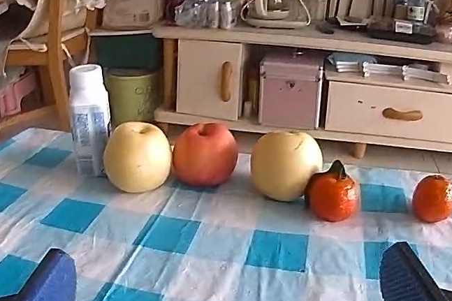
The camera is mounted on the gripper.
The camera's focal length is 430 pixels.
(1) In pixel coordinates with the origin at the top-left and y increasing downward, which has the larger y value: the white bottle @ (87, 85) or the pale round fruit @ (137, 151)?
Solution: the pale round fruit
(2) Imagine wiping the image blank with a sideways stroke beginning at the right border. Does the pale round fruit @ (137, 151) vanish ahead of the centre point?
Solution: no
(3) If the image were displayed upside down on a monitor, which of the pale round fruit @ (137, 151) or the white bottle @ (87, 85) would a viewer see further down the screen?
Solution: the white bottle
(4) Turning the image 90 degrees counterclockwise, in which half would the white bottle @ (87, 85) land, bottom or top?
Solution: bottom
